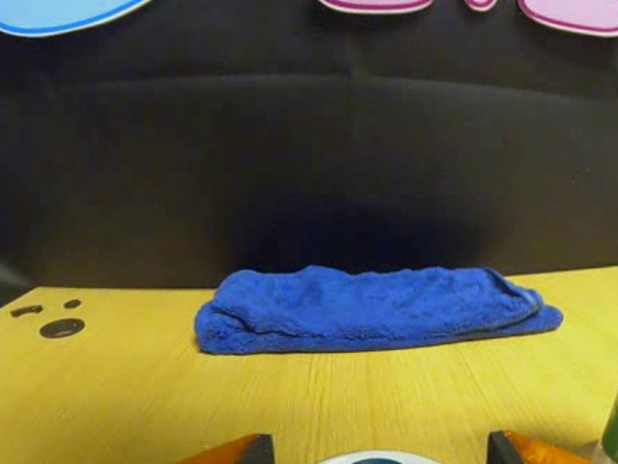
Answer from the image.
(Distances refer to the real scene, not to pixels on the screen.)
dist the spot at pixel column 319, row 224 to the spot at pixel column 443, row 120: 183 mm.
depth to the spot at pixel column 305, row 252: 509 mm.
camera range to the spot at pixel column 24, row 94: 413 mm.
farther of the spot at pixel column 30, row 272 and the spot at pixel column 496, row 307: The spot at pixel column 30, row 272.
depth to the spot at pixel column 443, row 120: 431 mm.
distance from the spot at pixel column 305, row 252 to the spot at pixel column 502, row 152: 252 mm.
